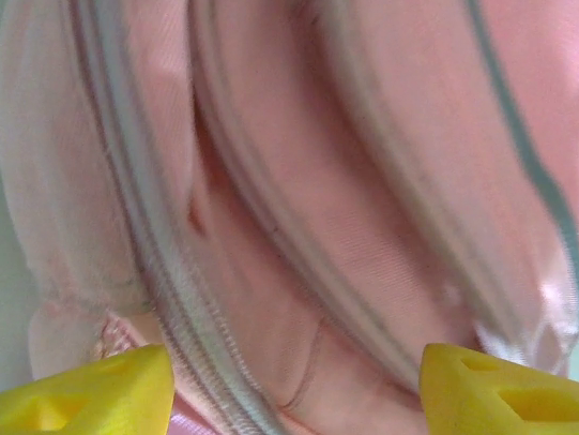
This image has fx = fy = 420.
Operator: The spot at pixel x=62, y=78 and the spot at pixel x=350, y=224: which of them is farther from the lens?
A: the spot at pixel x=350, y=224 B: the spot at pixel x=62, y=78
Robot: A
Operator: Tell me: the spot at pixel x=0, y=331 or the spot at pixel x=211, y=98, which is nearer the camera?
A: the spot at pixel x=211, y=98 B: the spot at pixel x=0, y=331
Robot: A
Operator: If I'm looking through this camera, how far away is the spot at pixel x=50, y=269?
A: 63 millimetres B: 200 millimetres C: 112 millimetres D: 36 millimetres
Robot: C
